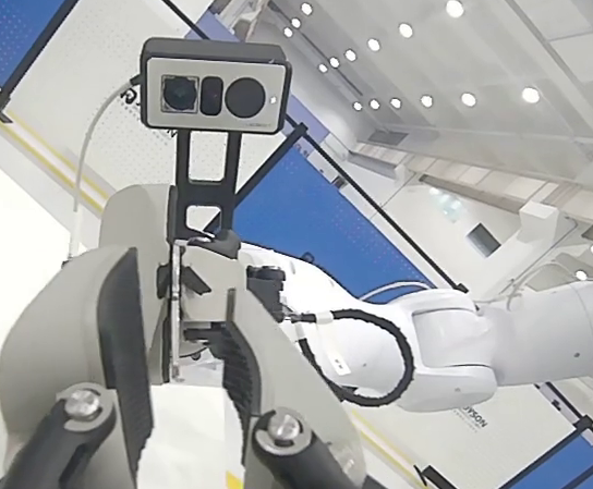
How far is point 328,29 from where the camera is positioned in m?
7.11

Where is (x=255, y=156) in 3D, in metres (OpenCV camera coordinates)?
(-0.258, -0.544, 3.323)

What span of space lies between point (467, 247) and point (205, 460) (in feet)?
21.28

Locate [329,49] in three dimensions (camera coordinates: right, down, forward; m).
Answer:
(0.403, -2.504, 7.183)

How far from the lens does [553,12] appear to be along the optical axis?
5176 millimetres

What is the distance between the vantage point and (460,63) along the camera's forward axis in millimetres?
6769

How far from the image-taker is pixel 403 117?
7582 millimetres

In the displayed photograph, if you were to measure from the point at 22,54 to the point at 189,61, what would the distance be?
10.699ft

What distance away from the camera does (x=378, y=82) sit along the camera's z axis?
7409 mm

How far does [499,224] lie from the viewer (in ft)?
22.02

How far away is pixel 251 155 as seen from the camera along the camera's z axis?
10.892ft

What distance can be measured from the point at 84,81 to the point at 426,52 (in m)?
5.11

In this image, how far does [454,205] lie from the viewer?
6.91m

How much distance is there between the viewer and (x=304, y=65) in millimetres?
6915

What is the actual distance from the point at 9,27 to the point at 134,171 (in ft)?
3.52

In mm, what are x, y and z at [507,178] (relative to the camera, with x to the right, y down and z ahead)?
(2557, -791, 6995)

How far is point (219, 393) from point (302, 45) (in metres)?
6.77
